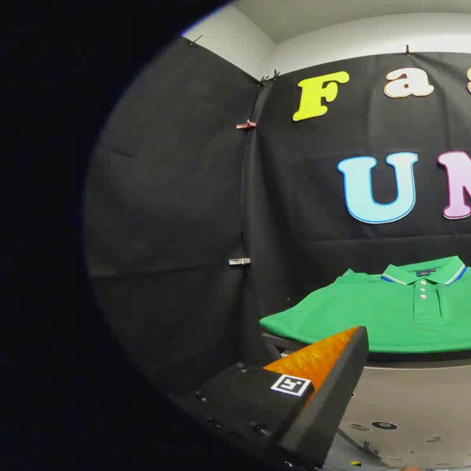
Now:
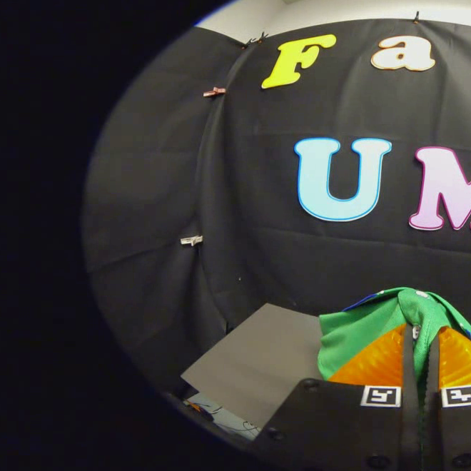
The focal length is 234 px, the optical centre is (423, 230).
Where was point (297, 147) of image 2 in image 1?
[339, 166]
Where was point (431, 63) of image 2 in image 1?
[431, 88]
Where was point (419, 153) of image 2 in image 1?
[440, 158]
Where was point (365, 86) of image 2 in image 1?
[384, 112]
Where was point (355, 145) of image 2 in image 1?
[389, 159]
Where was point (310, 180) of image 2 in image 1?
[355, 192]
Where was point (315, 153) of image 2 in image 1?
[356, 170]
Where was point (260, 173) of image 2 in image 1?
[306, 192]
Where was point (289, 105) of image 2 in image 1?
[324, 133]
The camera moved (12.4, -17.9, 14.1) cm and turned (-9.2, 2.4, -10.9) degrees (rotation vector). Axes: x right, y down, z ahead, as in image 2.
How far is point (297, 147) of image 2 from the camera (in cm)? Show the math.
Same point in image 1: (339, 166)
Lens distortion: too large to triangulate
Depth by eye ≈ 67.9 cm
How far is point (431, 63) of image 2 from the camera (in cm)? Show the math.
Same point in image 1: (431, 88)
Lens distortion: too large to triangulate
Depth by eye ≈ 62.8 cm
